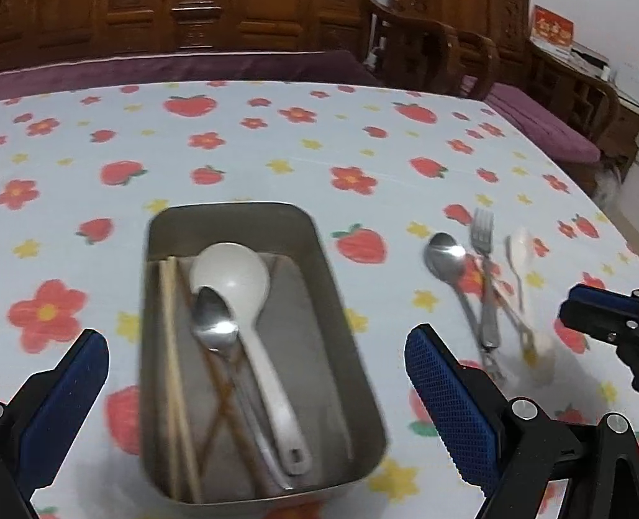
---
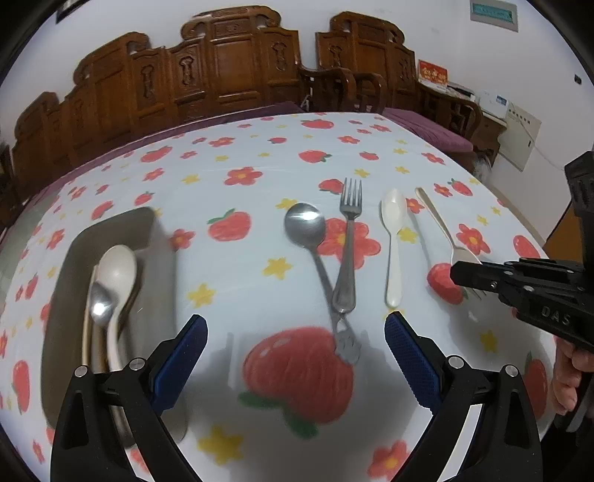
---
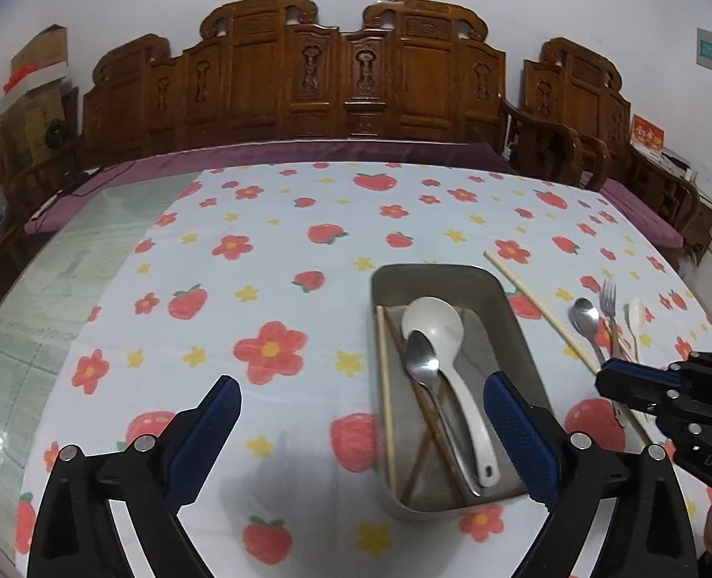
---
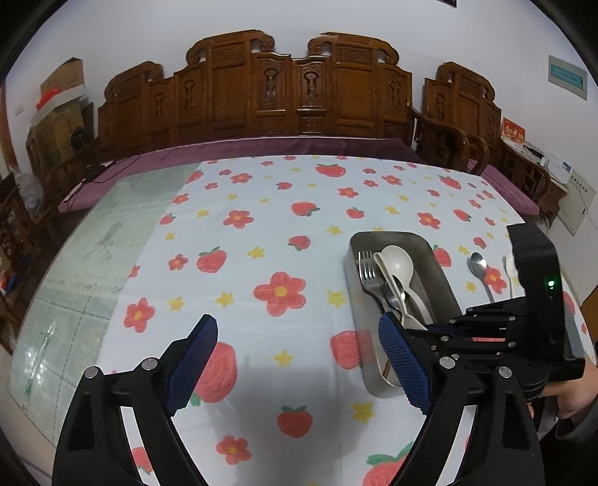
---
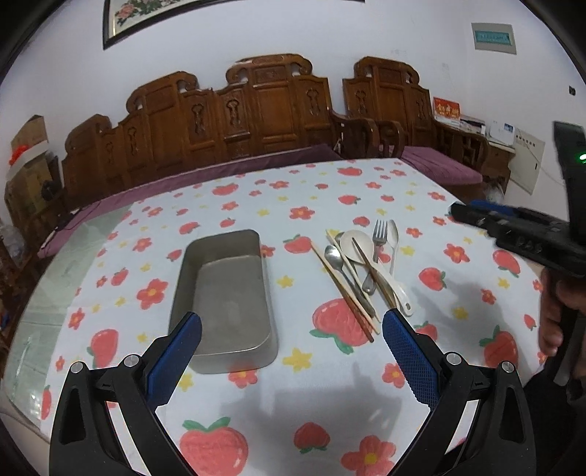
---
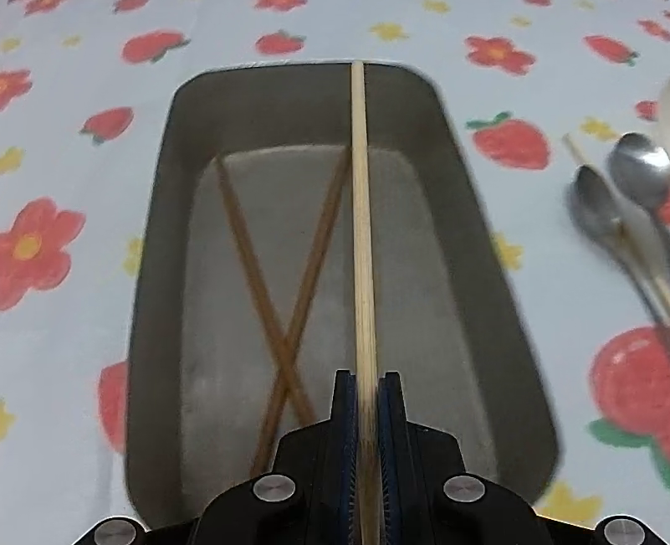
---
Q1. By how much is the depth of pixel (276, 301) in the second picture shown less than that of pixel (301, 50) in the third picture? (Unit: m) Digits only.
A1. 0.798

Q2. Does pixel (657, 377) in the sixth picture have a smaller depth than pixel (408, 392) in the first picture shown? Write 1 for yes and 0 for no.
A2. 1

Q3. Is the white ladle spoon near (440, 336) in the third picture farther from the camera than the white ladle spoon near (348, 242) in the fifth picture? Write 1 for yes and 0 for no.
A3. 0

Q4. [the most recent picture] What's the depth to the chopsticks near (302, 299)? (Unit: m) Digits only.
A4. 0.216

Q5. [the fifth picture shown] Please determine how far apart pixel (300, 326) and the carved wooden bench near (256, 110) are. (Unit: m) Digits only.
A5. 1.297

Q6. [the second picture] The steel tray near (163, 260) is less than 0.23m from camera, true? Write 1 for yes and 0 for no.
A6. 1

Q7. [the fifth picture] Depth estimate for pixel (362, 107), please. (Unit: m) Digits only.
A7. 1.210

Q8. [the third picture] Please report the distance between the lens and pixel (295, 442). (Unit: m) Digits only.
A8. 0.213

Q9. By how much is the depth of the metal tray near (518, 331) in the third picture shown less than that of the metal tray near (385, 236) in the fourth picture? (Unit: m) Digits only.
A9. 0.084

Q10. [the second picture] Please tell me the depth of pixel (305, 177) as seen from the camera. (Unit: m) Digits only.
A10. 0.314

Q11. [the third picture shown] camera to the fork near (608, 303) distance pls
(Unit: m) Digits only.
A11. 0.327

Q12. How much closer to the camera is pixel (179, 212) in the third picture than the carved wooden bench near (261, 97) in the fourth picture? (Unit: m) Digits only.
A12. 0.567

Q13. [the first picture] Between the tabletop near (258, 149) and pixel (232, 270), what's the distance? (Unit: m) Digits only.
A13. 0.224

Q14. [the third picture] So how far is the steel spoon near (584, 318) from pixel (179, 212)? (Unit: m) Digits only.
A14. 0.627

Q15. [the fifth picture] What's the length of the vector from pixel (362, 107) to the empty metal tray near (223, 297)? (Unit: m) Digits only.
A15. 1.445

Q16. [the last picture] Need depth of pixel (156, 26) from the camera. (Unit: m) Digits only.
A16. 0.369

